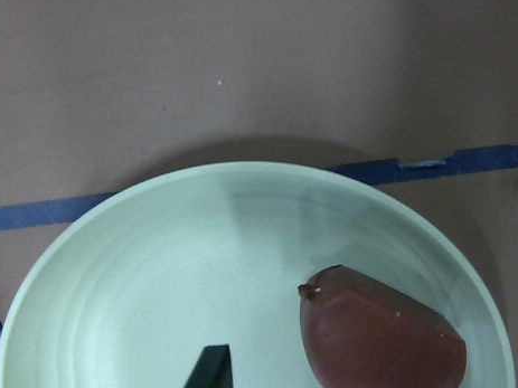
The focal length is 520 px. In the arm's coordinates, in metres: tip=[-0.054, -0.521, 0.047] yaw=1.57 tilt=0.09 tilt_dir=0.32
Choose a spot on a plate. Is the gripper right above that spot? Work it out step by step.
Plate: pixel (192, 259)
Going straight down, the gripper lands at: (368, 329)
Gap right in the picture ~ -0.068 m
Gap up in the picture ~ 0.015 m
Picture right, in the arm's axes = (cos(yaw), sin(yaw)) = (cos(1.57), sin(1.57)) = (0.001, 1.000)
Picture up, in the arm's axes = (-sin(yaw), cos(yaw)) = (-1.000, 0.001)
Move = gap right * picture right + gap up * picture up = -0.068 * (0.001, 1.000) + 0.015 * (-1.000, 0.001) = (-0.015, -0.068) m
Goal = tip + move = (-0.054, -0.521) + (-0.015, -0.068) = (-0.069, -0.589) m
Length of the move = sqrt((-0.015)**2 + (-0.068)**2) = 0.070 m
Lined up (within 0.02 m)? 0.070 >= 0.02, so no
